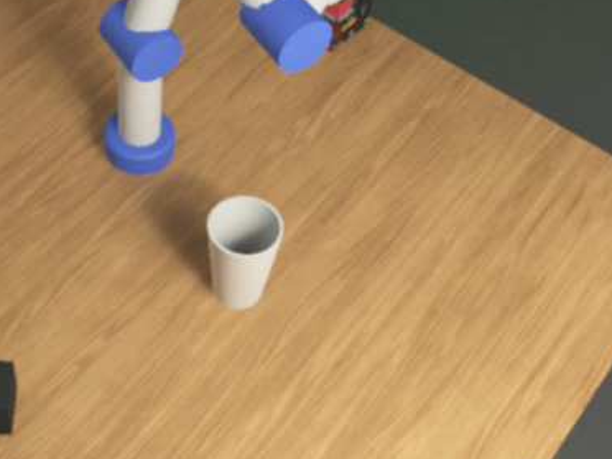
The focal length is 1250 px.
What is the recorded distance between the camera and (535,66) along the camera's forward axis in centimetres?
268.9

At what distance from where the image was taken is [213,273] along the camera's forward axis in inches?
51.56

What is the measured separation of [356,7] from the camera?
155.3 centimetres

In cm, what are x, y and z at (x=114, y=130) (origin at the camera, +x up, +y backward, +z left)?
(11.1, -141.9, 21.6)

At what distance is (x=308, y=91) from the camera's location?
1536mm

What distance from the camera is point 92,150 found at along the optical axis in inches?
56.82

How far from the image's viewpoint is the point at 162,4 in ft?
4.110

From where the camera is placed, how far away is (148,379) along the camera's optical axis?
1.277 m

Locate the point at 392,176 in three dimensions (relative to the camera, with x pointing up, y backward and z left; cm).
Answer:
(6.2, -147.2, -10.1)

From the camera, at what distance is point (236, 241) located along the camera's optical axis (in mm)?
1332

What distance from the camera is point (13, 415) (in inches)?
48.49

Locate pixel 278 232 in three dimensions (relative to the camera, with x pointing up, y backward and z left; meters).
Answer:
(-0.003, -1.273, 0.028)
